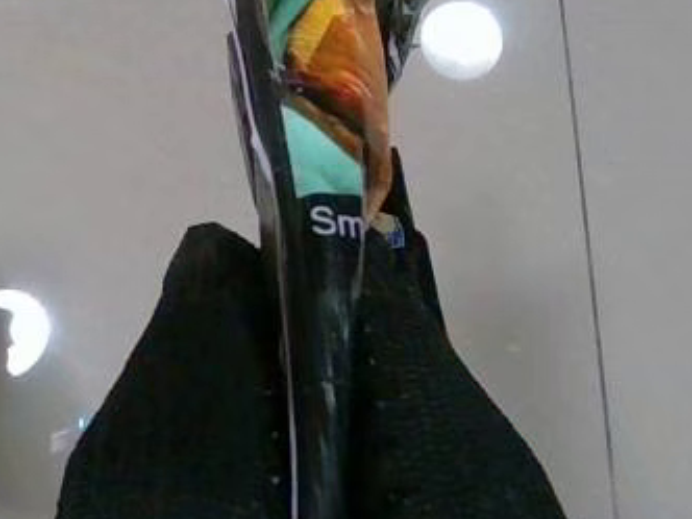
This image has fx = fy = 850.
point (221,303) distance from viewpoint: 2.9 inches.
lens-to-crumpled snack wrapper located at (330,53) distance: 3.5 inches.
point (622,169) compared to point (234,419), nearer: Point (234,419).
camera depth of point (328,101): 3.3 inches.
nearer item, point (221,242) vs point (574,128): Point (221,242).
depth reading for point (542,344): 28.6 inches.
